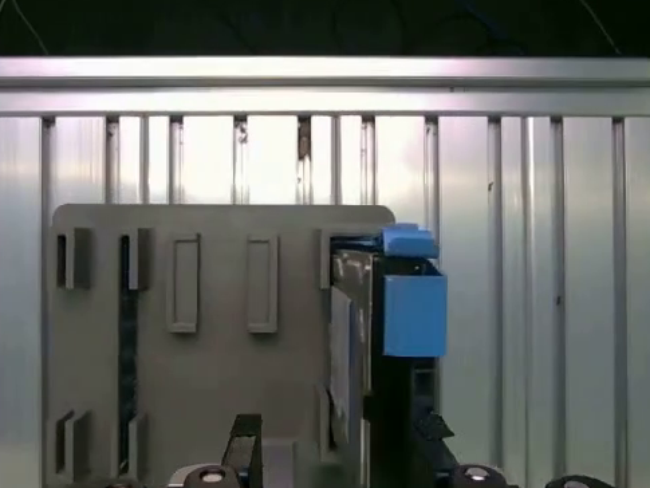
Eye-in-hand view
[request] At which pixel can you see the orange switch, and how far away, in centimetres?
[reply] No orange switch in view
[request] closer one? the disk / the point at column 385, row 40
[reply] disk
